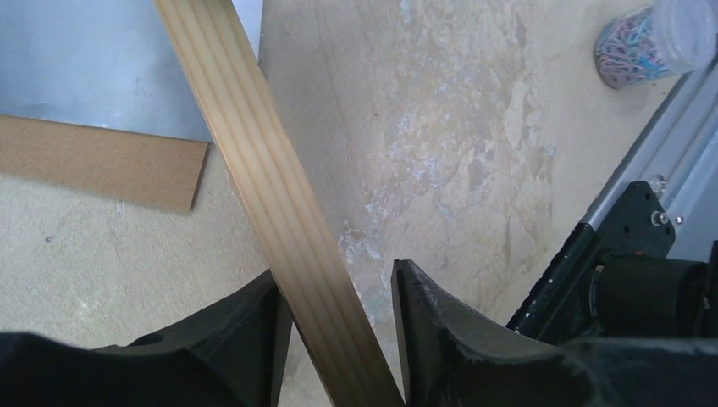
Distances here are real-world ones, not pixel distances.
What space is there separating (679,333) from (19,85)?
1.189 feet

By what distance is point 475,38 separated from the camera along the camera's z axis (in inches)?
9.78

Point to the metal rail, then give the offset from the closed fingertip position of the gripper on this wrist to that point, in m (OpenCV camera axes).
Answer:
(668, 110), offset (0.294, -0.115, 0.191)

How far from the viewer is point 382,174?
0.217 metres

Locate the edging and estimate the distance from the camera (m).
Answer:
[270,186], 0.103 m

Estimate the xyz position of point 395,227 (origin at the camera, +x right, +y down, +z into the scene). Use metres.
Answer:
(0.019, 0.012, 0.221)

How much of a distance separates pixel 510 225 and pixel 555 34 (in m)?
0.155

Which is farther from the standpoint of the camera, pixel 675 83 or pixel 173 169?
pixel 675 83

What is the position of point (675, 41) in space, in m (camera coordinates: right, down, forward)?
(0.217, -0.116, 0.252)

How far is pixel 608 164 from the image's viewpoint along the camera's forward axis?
30.5 cm

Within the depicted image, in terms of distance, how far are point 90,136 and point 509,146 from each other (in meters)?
0.245

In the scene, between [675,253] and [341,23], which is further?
[675,253]

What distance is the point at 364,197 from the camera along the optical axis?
8.37 inches

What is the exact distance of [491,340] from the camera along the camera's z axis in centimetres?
7.0

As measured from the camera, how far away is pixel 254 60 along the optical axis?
10.6 centimetres

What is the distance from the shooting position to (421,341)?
0.092 m

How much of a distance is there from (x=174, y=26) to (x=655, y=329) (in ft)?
0.987

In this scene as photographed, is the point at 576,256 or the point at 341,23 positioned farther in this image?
the point at 576,256

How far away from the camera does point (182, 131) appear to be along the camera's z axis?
0.556 ft
